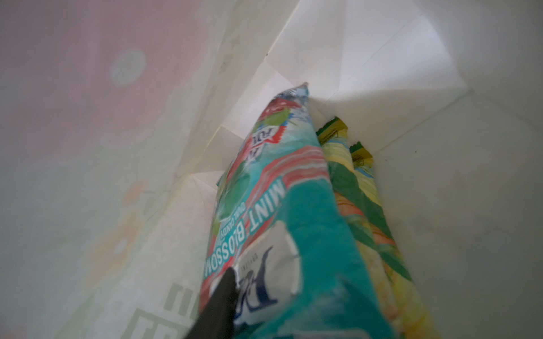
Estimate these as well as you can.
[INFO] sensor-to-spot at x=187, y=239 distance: 173 millimetres.
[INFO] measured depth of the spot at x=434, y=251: 116 millimetres.
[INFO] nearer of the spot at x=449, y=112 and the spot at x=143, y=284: The spot at x=449, y=112.
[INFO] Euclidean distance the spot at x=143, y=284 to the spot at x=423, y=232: 196 millimetres.
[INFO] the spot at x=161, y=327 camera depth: 134 millimetres.
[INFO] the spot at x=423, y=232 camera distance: 121 millimetres.
